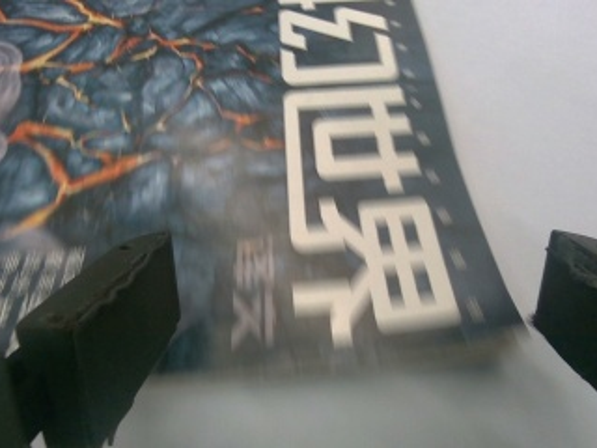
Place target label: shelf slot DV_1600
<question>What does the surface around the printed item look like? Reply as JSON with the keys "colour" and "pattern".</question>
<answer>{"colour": "white or pale grey", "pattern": "plain"}</answer>
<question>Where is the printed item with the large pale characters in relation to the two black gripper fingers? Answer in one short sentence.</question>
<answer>It lies beyond the two black gripper fingers, mostly between them.</answer>
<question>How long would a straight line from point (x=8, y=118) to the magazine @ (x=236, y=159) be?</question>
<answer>~0.073 m</answer>
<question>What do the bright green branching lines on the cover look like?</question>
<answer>They're orange, not green, and look like glowing cracks.</answer>
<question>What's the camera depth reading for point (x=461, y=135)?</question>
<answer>~0.135 m</answer>
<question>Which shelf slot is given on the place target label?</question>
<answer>DV_1600</answer>
